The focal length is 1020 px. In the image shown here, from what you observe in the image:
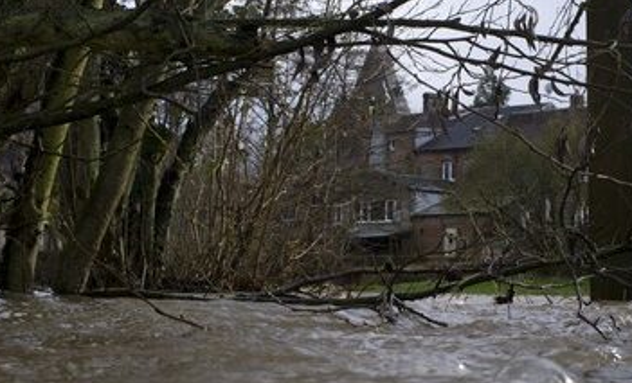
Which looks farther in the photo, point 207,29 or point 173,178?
point 173,178

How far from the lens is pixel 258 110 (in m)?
9.68

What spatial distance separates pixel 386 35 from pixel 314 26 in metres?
0.42

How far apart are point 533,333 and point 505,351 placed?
105 centimetres

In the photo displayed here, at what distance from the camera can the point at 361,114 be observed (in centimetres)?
964

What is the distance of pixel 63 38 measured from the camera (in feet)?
15.0

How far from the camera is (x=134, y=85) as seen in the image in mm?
5004

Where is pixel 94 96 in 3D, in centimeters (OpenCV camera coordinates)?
(-120, -52, 565)

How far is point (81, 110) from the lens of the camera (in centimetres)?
518

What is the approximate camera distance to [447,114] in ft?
14.4

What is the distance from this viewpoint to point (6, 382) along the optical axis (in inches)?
113

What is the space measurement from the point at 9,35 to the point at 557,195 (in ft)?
13.9

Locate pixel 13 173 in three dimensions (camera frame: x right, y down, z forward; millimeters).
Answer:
(-2139, -124, 7344)

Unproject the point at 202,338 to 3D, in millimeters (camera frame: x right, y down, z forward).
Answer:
(-477, 621, 4297)

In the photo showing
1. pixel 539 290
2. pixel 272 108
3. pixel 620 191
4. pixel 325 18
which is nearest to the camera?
pixel 325 18

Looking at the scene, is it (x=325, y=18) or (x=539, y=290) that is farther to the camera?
(x=539, y=290)

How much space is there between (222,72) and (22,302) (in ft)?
8.10

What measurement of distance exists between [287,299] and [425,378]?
250cm

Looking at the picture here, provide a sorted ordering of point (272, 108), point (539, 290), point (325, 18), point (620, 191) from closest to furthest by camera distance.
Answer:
point (325, 18) → point (539, 290) → point (620, 191) → point (272, 108)

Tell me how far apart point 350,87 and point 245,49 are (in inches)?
170

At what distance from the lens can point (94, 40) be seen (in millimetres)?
4430

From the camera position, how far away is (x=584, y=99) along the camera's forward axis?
207 inches

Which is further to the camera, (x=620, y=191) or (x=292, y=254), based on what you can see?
(x=292, y=254)
